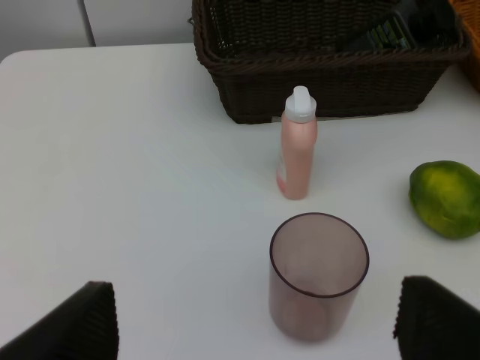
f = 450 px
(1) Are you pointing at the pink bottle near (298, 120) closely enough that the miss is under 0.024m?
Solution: no
